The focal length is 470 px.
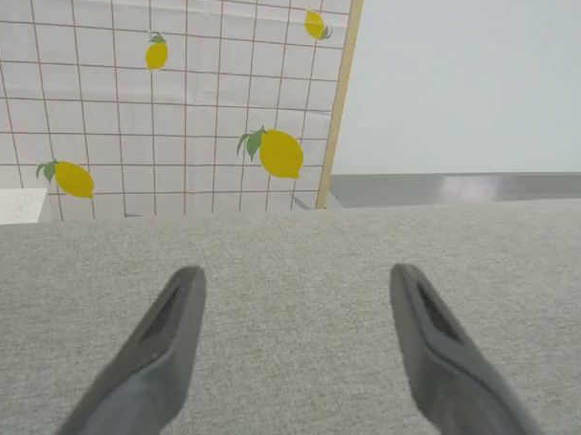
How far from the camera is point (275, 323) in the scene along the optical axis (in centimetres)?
19.6

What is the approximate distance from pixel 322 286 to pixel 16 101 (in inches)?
22.15

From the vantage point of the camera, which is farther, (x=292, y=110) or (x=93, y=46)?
(x=292, y=110)

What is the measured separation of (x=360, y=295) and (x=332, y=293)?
0.013 meters

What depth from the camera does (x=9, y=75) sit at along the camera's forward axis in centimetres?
59.0

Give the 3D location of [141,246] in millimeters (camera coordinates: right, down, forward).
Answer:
(-77, 15, 240)

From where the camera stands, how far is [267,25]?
0.656 metres

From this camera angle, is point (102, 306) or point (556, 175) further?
point (556, 175)

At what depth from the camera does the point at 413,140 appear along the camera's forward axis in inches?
39.98

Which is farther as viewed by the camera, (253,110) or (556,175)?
(556,175)

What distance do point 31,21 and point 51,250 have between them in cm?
46.9

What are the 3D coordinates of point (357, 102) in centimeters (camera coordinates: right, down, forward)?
(12.8, -22.2, 93.7)

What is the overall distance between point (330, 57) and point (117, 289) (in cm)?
57.9

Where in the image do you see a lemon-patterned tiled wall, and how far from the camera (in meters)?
[3, 64], 0.583 meters

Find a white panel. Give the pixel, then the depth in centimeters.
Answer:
[529,46], 98.6 centimeters

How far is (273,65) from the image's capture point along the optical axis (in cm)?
68.4

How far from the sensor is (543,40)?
98.9 cm

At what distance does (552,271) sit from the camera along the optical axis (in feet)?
0.885

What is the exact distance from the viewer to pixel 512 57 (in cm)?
98.7
